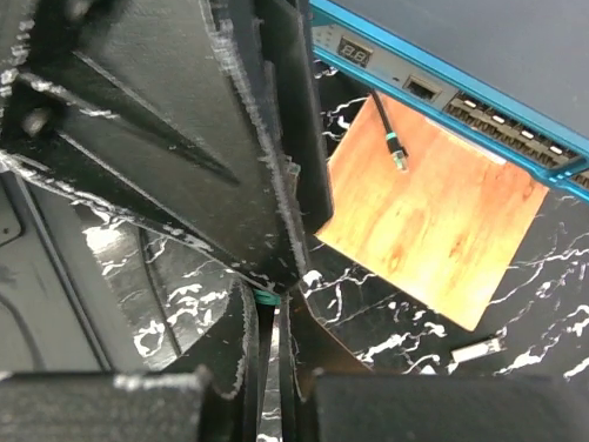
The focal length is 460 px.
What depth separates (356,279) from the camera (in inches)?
19.49

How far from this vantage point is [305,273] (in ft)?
0.382

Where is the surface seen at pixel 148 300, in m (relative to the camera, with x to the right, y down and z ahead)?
(-0.153, 0.083, 0.475)

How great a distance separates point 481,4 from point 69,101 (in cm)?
17.7

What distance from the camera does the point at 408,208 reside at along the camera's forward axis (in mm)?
496

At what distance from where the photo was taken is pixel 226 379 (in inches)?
2.87

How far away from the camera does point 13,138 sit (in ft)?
0.305

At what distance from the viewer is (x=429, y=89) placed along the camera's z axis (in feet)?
0.707

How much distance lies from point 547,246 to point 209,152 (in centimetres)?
51.5

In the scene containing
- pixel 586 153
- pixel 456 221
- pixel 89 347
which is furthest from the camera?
pixel 456 221

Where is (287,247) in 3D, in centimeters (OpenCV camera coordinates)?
(-0.2, 0.6, 11.0)

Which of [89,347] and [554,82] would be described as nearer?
[554,82]

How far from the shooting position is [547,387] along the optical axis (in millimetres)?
34

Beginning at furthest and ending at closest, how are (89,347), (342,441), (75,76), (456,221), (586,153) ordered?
(456,221) → (89,347) → (586,153) → (75,76) → (342,441)

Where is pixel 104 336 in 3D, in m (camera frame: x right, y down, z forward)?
(-0.198, 0.120, 0.467)

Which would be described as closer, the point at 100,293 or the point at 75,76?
the point at 75,76

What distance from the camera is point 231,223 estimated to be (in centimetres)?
10.8

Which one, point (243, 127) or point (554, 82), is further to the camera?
point (554, 82)

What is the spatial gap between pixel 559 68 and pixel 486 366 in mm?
381

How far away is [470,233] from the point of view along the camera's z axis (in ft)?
1.636

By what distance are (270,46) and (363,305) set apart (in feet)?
1.317

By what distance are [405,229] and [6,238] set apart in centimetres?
41.8
